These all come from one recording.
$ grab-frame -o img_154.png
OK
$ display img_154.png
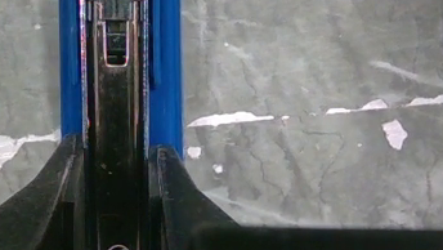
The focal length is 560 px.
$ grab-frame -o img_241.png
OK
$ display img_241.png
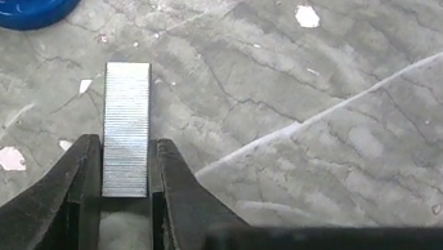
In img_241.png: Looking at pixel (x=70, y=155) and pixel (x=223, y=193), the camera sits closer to pixel (x=70, y=155).
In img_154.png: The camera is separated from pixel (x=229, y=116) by 16.9 cm.
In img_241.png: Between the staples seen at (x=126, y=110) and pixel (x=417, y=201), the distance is 8.3 cm.
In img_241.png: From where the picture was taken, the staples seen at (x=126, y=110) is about 15.4 cm away.
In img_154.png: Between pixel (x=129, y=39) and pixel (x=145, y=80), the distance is 1.1 cm.
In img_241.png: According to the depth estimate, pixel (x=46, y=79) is 15.4 cm from the camera.
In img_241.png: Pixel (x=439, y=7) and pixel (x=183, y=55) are 7.9 cm apart.
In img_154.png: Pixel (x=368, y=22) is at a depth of 16.8 cm.
